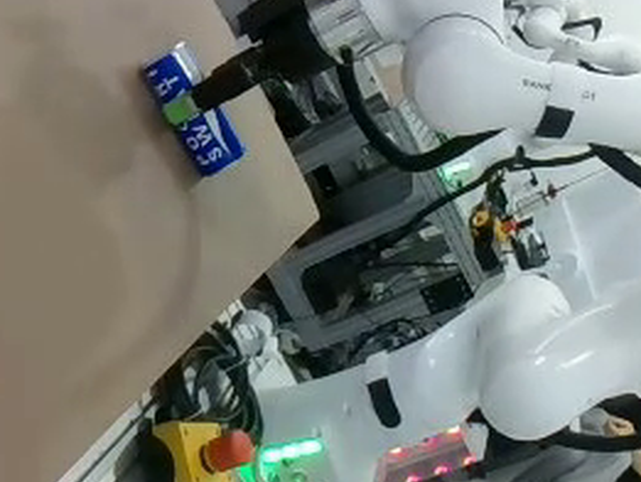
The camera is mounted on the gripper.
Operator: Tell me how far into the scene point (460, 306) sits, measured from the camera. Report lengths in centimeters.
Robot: It's roughly 291.6cm from the lens.
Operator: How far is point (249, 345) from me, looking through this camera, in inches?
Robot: It's roughly 43.6in from the lens.
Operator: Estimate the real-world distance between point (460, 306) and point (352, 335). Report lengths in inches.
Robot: My estimate is 14.9in.
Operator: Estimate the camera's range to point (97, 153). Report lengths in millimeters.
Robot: The camera is 747mm from point (97, 153).
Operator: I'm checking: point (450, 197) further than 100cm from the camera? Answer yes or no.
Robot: Yes.
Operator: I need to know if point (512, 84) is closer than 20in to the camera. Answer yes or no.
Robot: No.
